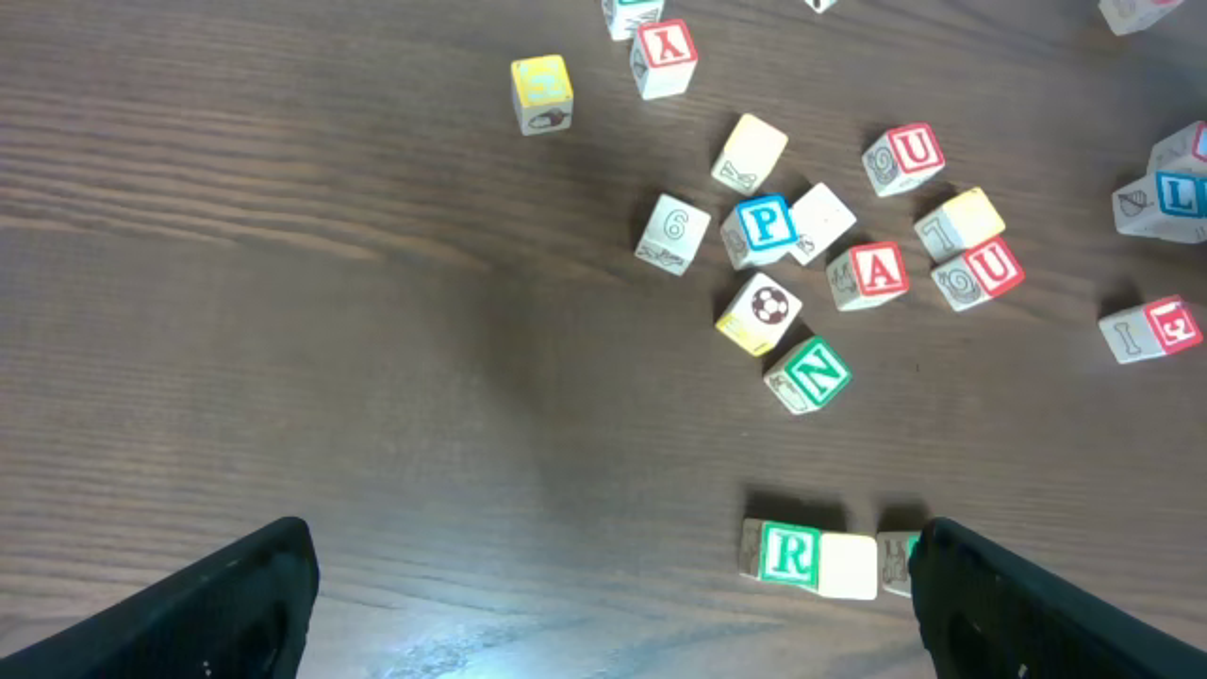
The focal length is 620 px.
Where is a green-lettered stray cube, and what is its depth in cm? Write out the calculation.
Pixel: (806, 378)
Endpoints: (783, 400), (836, 352)
Span in the image = sqrt((836 - 783)^2 + (400 - 352)^2) = 72 px
True span: about 3.8 cm
Distance from the camera = focal length * true span / span in the image = 620 * 3.8 / 72 = 32.7 cm
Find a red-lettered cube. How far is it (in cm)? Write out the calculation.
Pixel: (870, 280)
Endpoints: (858, 245), (876, 305)
Span in the image = sqrt((876 - 858)^2 + (305 - 245)^2) = 63 px
True span: about 3.5 cm
Distance from the camera = focal length * true span / span in the image = 620 * 3.5 / 63 = 34.4 cm
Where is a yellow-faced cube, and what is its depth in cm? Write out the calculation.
Pixel: (542, 93)
Endpoints: (536, 57), (548, 131)
Span in the image = sqrt((548 - 536)^2 + (131 - 57)^2) = 75 px
True span: about 4.1 cm
Distance from the camera = focal length * true span / span in the image = 620 * 4.1 / 75 = 33.9 cm
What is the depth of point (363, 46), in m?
0.367
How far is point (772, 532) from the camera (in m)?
0.301
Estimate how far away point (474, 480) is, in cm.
31.8
